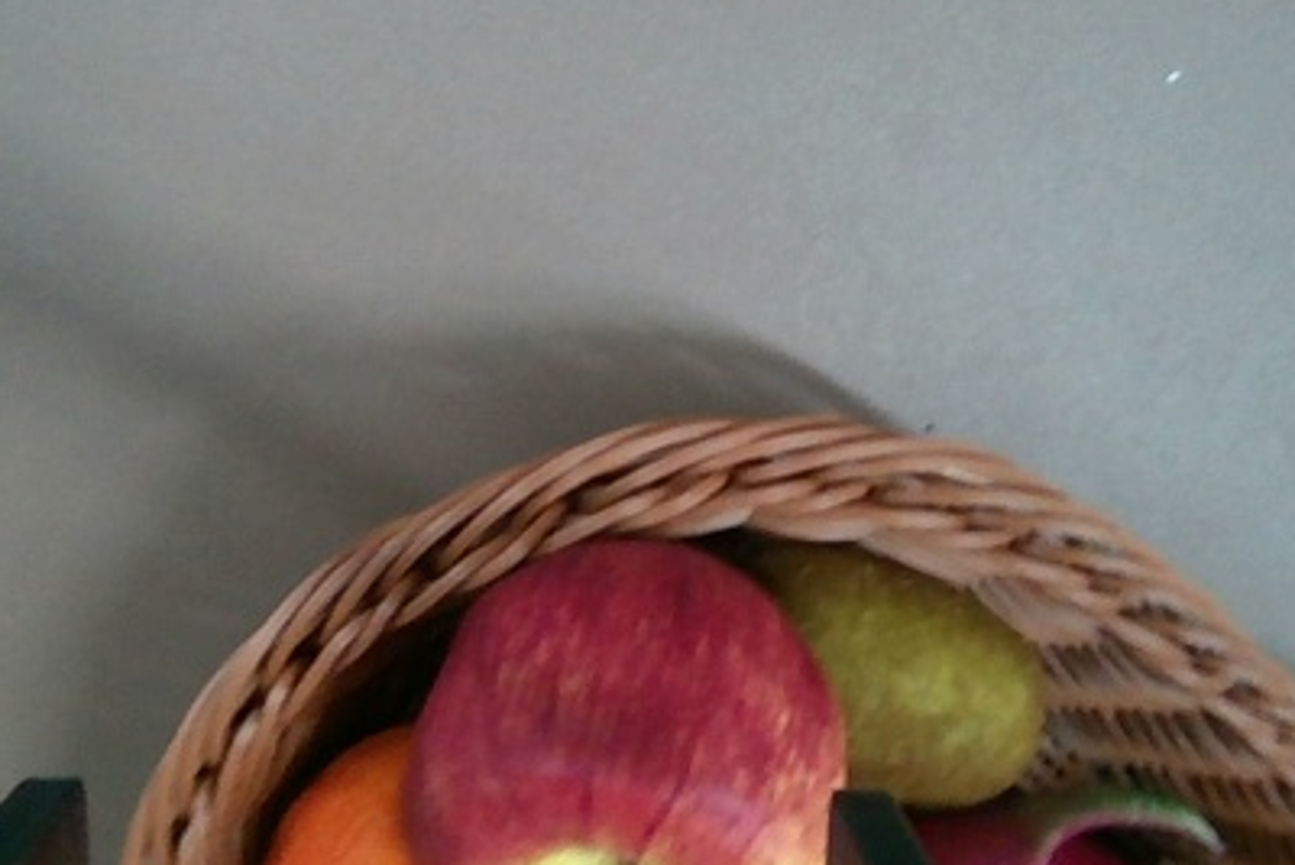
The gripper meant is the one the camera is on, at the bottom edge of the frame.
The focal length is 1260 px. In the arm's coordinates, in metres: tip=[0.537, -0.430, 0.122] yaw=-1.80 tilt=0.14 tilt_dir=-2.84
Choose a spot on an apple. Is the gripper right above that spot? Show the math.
Apple: at (626, 775)
Spot straight below the gripper: (457, 773)
Offset right in the image ~ 0.024 m
Offset up in the image ~ 0.003 m
Image right, in the arm's axes = (cos(yaw), sin(yaw)) = (cos(-1.80), sin(-1.80)) = (-0.227, -0.974)
Image up, in the arm's axes = (-sin(yaw), cos(yaw)) = (0.974, -0.227)
Move = offset right * image right + offset up * image up = 0.024 * (-0.227, -0.974) + 0.003 * (0.974, -0.227) = (-0.003, -0.024) m
Target = tip + move = (0.537, -0.430) + (-0.003, -0.024) = (0.534, -0.454) m
Length of the move = sqrt((-0.003)**2 + (-0.024)**2) = 0.024 m
Lined up (within 0.02 m)? 0.024 >= 0.02, so no
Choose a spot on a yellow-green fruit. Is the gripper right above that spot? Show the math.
Yellow-green fruit: at (940, 688)
Spot straight below the gripper: (457, 773)
Offset right in the image ~ 0.088 m
Offset up in the image ~ -0.009 m (measured in the arm's xy plane; from this camera angle, the point appears above the landing spot)
Image right, in the arm's axes = (cos(yaw), sin(yaw)) = (cos(-1.80), sin(-1.80)) = (-0.227, -0.974)
Image up, in the arm's axes = (-sin(yaw), cos(yaw)) = (0.974, -0.227)
Move = offset right * image right + offset up * image up = 0.088 * (-0.227, -0.974) + (-0.009) * (0.974, -0.227) = (-0.029, -0.084) m
Target = tip + move = (0.537, -0.430) + (-0.029, -0.084) = (0.508, -0.514) m
Length of the move = sqrt((-0.029)**2 + (-0.084)**2) = 0.089 m
Lined up (within 0.02 m)? 0.089 >= 0.02, so no
